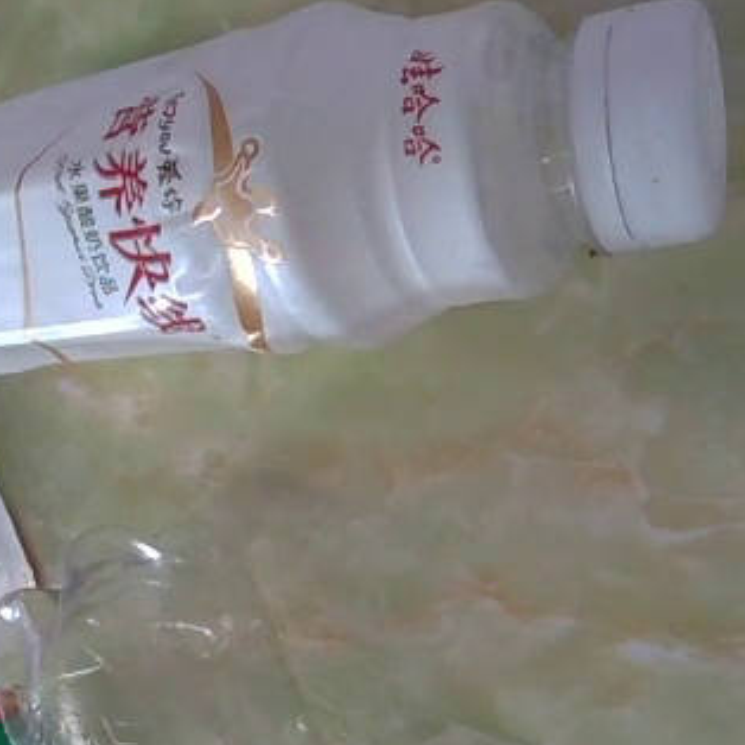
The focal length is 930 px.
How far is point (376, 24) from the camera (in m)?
0.162
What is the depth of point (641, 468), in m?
0.186
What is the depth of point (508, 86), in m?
0.148
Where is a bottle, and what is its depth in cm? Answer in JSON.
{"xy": [326, 174], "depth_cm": 15.8}
